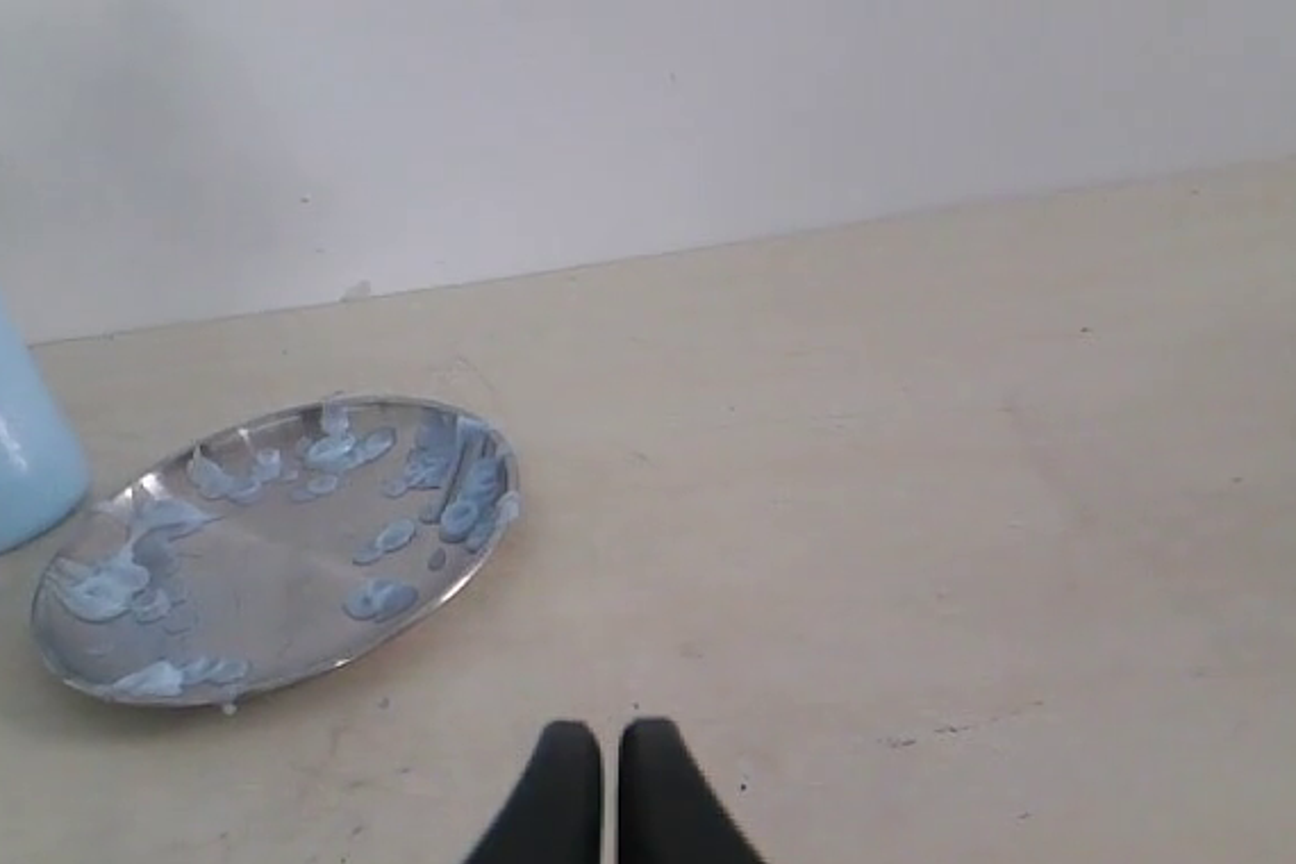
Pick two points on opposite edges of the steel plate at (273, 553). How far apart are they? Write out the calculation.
Physical size ≈ 20.7 cm
Edge pixels: (37, 645), (515, 456)
Size in pixels = √((515 - 37)² + (645 - 456)²) = 514 px
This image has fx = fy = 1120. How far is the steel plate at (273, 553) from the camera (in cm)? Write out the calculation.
Distance = focal length · physical size / size in pixels = 1120 · 20.7 / 514 = 45.1 cm
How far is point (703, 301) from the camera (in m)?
0.638
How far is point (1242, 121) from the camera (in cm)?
64.3
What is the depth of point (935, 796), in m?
0.326
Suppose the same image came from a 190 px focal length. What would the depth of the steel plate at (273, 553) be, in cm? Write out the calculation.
Distance = focal length · physical size / size in pixels = 190 · 20.7 / 514 = 7.7 cm
